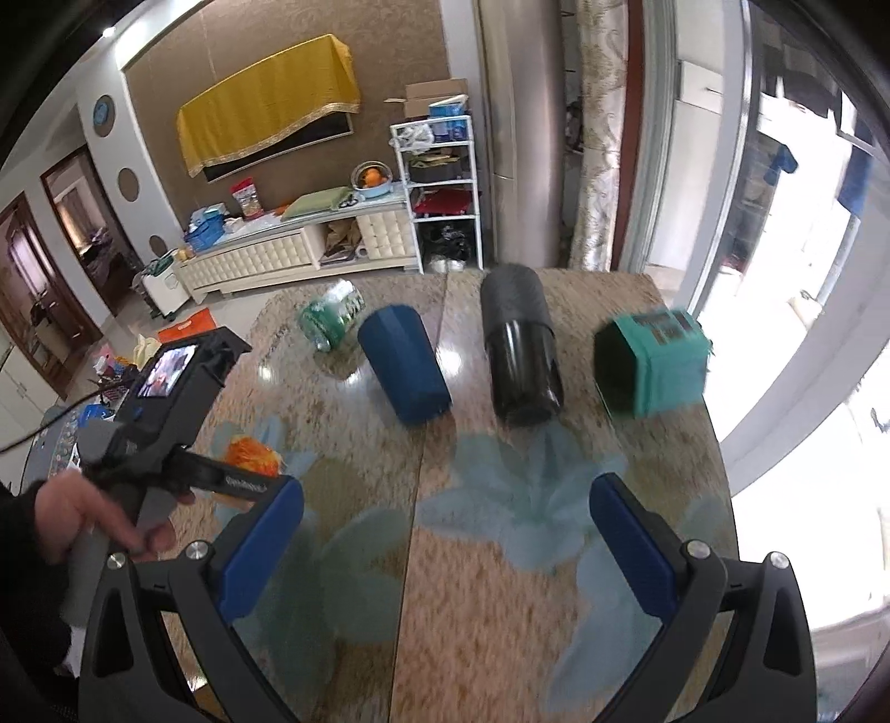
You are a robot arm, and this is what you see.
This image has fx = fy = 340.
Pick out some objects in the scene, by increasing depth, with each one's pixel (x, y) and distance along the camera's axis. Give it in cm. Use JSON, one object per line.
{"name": "orange crumpled wrapper", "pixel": [245, 452], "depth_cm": 22.8}
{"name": "green plastic container", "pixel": [648, 364], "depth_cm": 24.5}
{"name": "black cylindrical bottle", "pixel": [527, 388], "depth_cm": 28.6}
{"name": "dark blue cup", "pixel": [395, 342], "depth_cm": 32.9}
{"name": "green transparent bottle", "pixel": [327, 319], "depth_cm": 38.8}
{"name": "cardboard box", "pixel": [416, 100], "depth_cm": 108.8}
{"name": "blue plastic basket", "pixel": [443, 132], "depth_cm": 110.9}
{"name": "fruit basket", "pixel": [371, 179], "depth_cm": 143.5}
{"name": "blue plastic basket", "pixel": [211, 229], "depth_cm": 160.3}

